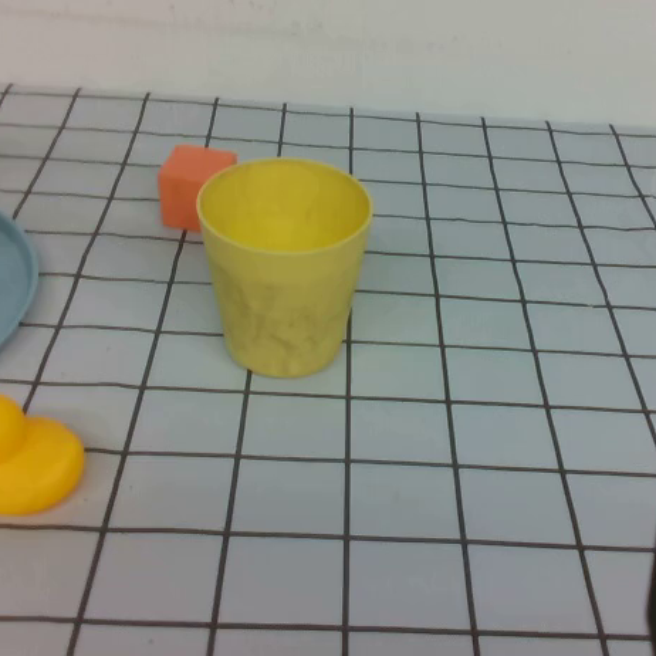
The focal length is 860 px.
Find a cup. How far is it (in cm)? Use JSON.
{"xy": [286, 264], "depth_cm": 35.1}
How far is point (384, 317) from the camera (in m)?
0.45
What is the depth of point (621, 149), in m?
0.61
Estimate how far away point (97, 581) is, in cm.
32.1
